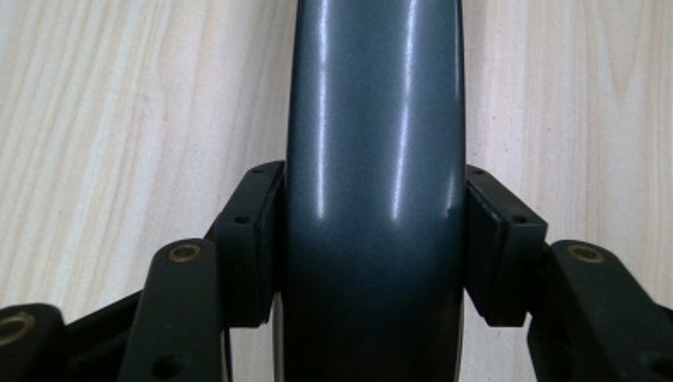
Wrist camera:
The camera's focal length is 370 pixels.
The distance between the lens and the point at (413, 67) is 9 centimeters.
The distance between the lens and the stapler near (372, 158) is 8 centimeters.
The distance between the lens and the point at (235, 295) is 8 centimeters.
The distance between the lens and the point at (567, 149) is 16 centimeters.
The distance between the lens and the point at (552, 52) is 16 centimeters.
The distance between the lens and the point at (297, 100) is 9 centimeters.
